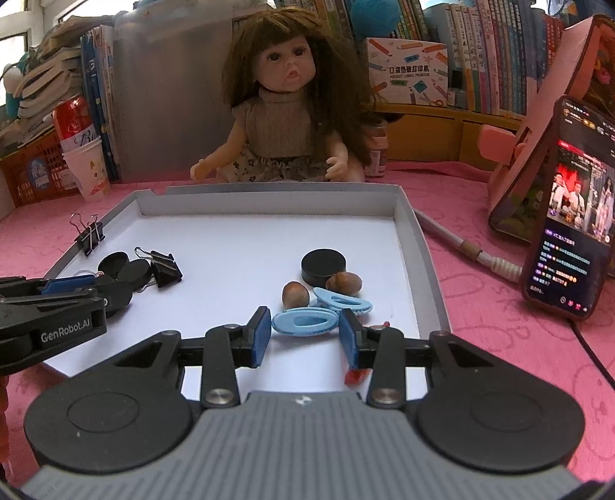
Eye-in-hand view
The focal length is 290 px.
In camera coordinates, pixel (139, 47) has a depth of 0.33 meters.
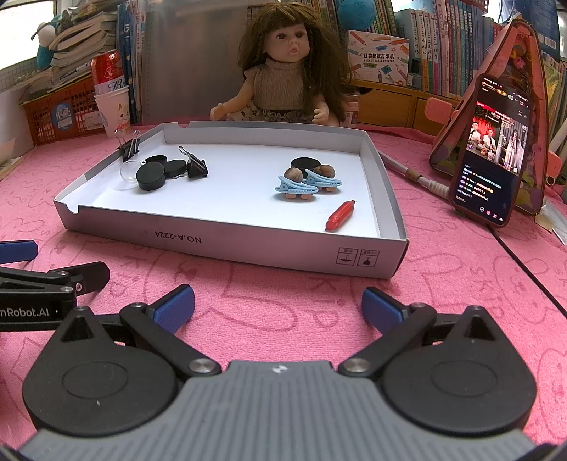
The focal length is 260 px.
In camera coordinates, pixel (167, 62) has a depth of 0.43 meters.
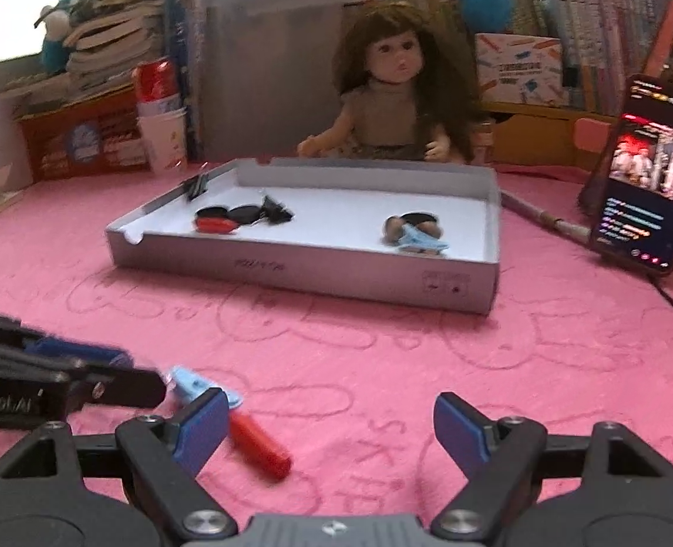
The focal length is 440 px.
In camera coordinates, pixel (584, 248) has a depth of 0.34 meters.
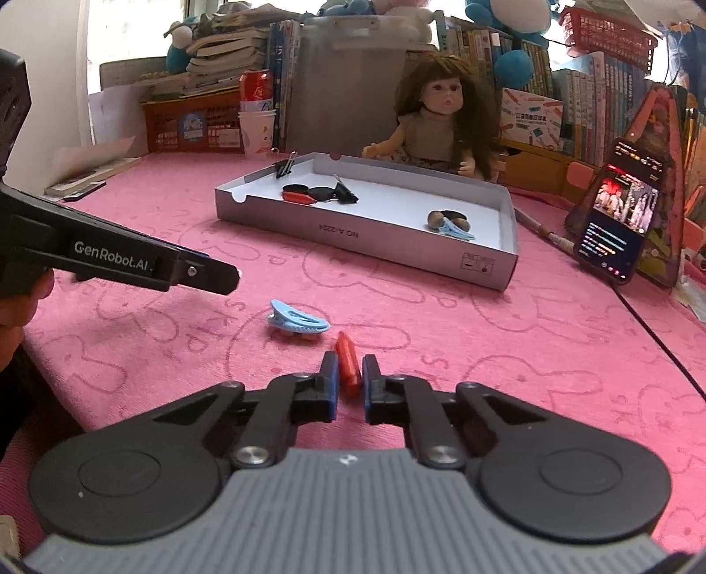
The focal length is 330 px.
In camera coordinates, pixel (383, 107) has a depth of 0.57 meters.
